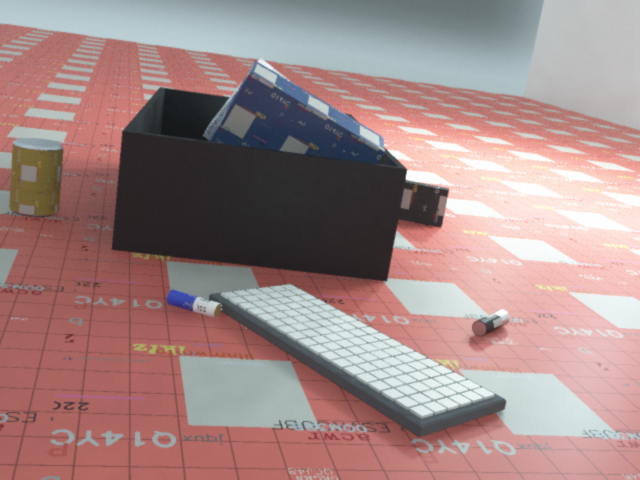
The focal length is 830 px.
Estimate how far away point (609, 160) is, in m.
3.126
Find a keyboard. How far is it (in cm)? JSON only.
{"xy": [361, 359], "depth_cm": 88.1}
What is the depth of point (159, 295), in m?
1.022
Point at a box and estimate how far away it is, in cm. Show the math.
Pixel: (424, 203)
Opposite edges: (419, 223), (427, 184)
Size in the image = √((427 - 419)² + (223 - 184)²) = 40 px
Actual size ≈ 7.8 cm
Distance = focal length · actual size / size in the image = 830 · 7.8 / 40 = 161.8 cm
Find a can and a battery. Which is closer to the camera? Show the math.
Can: at (36, 177), depth ≈ 124.3 cm
Battery: at (194, 303), depth ≈ 97.7 cm
Depths: 97.7 < 124.3
Closer: battery
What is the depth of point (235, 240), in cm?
118.0
